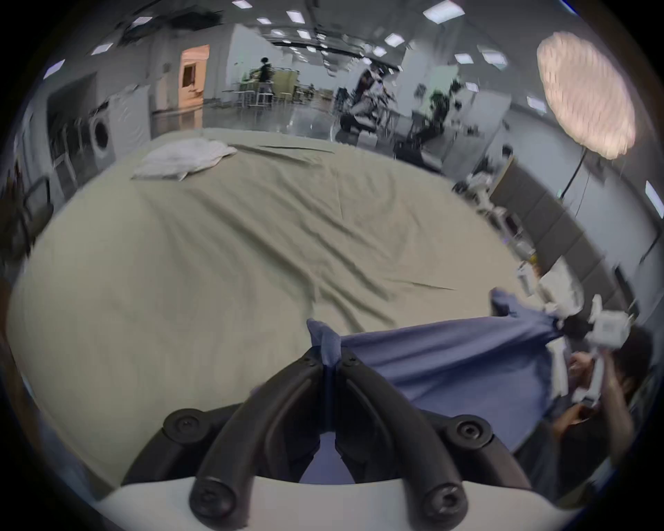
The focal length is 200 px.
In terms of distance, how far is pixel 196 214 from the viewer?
28.9 cm

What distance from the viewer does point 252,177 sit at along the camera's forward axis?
0.406 meters

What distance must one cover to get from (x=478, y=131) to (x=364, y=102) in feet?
7.209

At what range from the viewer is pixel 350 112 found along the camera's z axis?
3028mm

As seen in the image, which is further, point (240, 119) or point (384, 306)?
point (240, 119)

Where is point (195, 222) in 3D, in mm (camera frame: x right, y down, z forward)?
(-233, -75, 277)

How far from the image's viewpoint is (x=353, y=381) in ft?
0.236

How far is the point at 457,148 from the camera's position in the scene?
2480mm

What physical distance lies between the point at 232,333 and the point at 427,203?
0.643 meters

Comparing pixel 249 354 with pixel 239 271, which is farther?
pixel 239 271

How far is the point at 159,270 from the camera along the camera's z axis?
0.207 meters

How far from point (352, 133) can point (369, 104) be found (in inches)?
28.85

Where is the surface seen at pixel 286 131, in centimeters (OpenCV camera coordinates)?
(-70.2, -208.1, 251.0)

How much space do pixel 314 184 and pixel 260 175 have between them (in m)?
0.135

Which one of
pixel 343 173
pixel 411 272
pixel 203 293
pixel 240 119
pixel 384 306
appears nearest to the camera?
pixel 203 293

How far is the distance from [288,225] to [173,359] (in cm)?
26.4

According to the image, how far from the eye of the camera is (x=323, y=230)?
0.340 m

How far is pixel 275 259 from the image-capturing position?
27.3 cm

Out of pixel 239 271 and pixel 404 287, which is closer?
pixel 239 271

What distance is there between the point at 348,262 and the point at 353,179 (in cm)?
32.8

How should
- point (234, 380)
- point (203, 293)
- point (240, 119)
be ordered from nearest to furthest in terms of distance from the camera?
point (234, 380), point (203, 293), point (240, 119)

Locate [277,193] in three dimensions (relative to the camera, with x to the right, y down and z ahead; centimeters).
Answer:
(-11.4, -15.4, 38.2)

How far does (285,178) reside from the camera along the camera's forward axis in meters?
0.433
